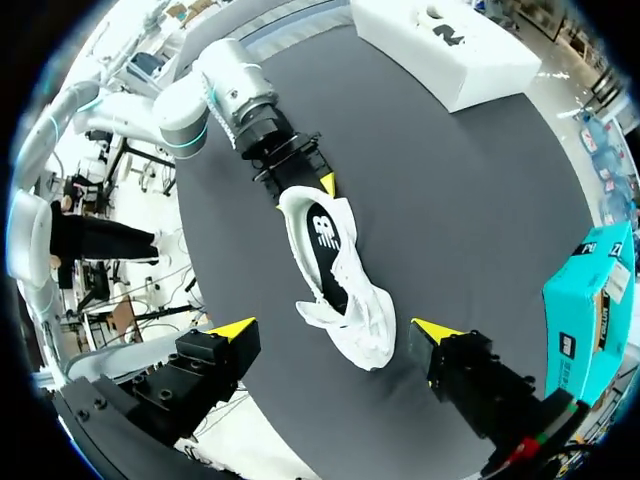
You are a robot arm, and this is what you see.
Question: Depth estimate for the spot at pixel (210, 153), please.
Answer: It's 43.7 cm away.

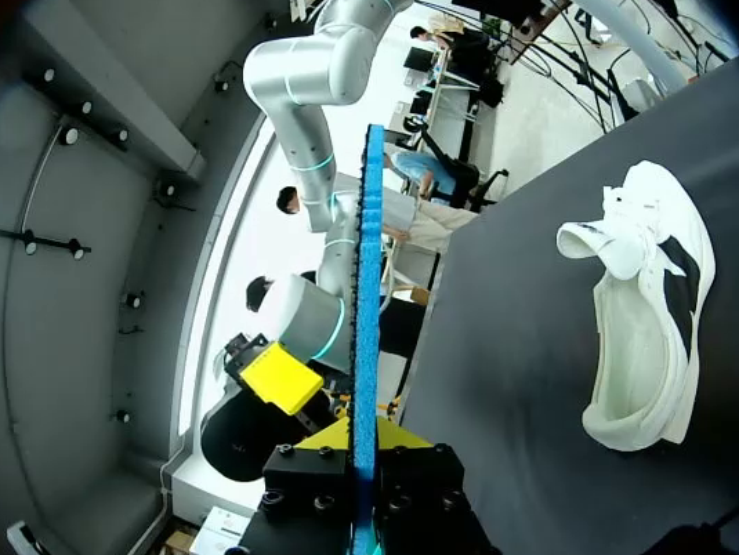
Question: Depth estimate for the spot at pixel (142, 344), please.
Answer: It's 255.7 cm away.

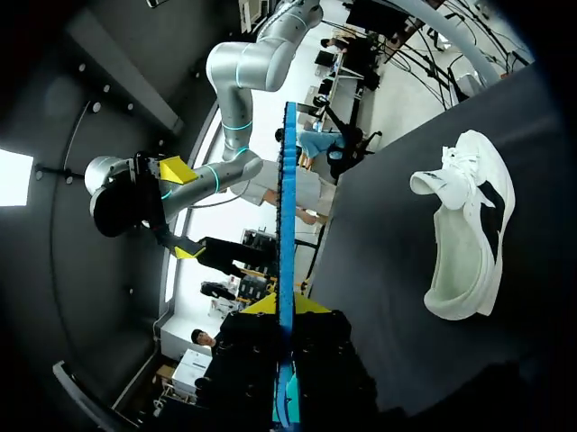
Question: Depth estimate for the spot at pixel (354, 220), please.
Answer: It's 69.2 cm away.

